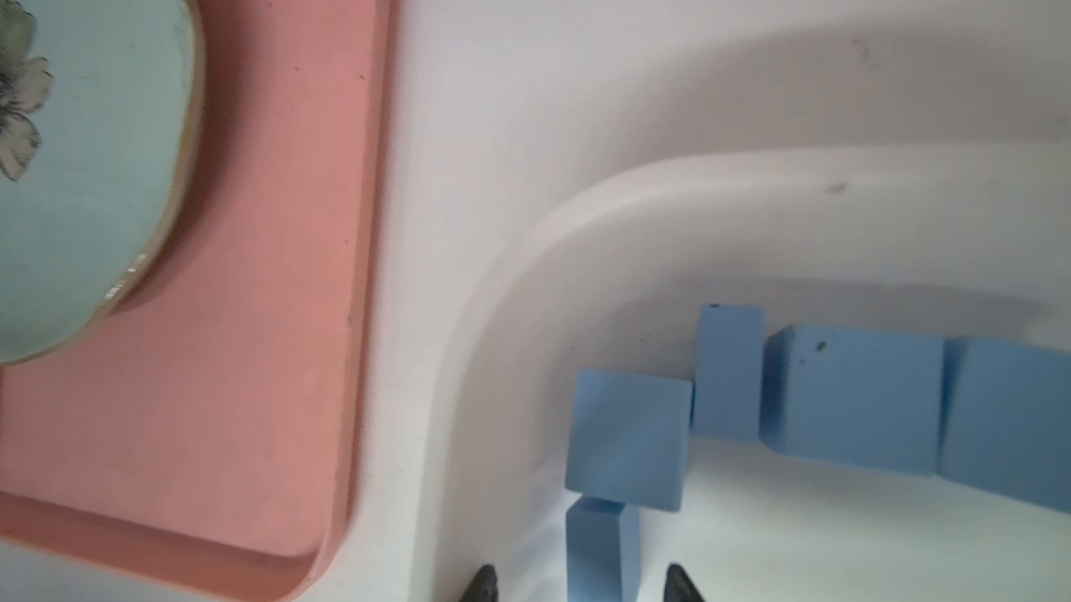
Prompt: Looking at this photo, what's the depth of the pink tray at (169, 462)? Tell me briefly.
Response: 184 mm.

Prompt: Depth estimate for the plate at (94, 51), please. Tell me briefly.
Response: 198 mm from the camera.

Prompt: Not the length, the width: how wide is the narrow blue block at (731, 329)? Tell me briefly.
Response: It measures about 15 mm.

Prompt: How far are the narrow blue block at (731, 329) and the pink tray at (169, 462) from each other? Tell me briefly.
Response: My estimate is 238 mm.

